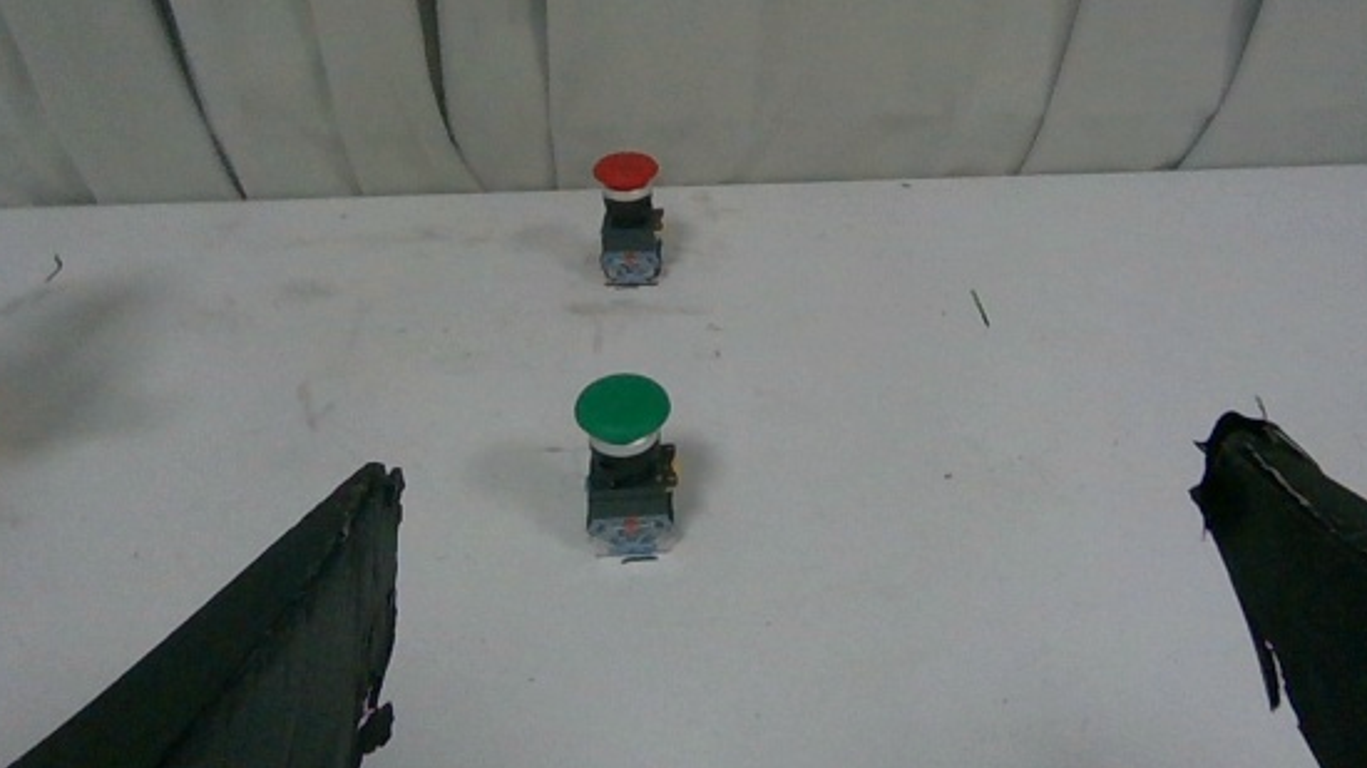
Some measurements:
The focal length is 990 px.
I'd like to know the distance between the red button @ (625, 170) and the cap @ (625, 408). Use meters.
Around 0.214 m
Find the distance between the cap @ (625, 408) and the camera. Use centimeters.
Around 38.8 cm
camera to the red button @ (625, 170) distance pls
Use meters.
Around 0.573 m
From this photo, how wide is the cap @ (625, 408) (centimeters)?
Around 3.4 cm
